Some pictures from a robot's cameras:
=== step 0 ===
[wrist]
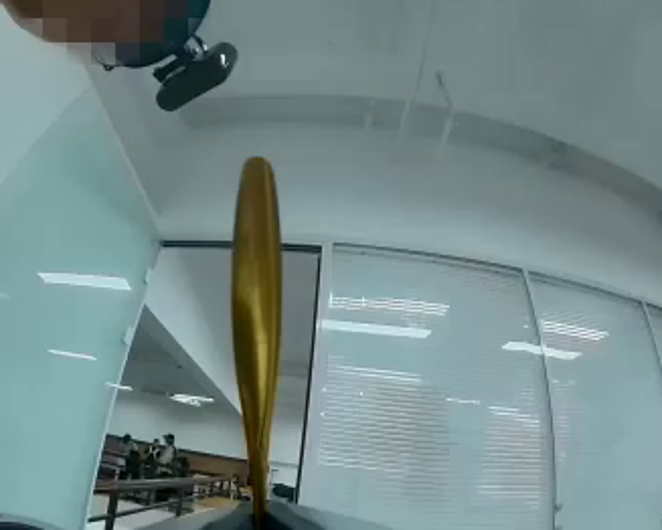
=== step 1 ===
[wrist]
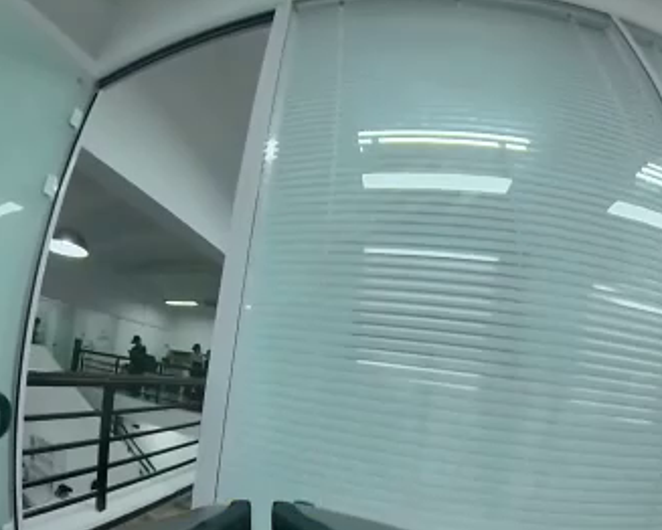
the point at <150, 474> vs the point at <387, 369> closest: the point at <387, 369>
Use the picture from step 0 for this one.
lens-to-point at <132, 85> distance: 1.69 m
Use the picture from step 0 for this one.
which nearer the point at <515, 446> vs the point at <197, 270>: the point at <515, 446>
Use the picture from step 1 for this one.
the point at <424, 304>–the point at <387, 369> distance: 0.13 m
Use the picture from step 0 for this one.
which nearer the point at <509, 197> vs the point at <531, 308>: the point at <531, 308>
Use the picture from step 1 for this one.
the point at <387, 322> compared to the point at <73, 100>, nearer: the point at <387, 322>
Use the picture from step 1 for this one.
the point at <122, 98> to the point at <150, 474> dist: 2.49 m
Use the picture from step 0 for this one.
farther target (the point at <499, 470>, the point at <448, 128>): the point at <448, 128>
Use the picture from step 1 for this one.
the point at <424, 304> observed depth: 0.55 m
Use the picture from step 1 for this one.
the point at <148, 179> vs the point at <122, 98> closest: the point at <122, 98>
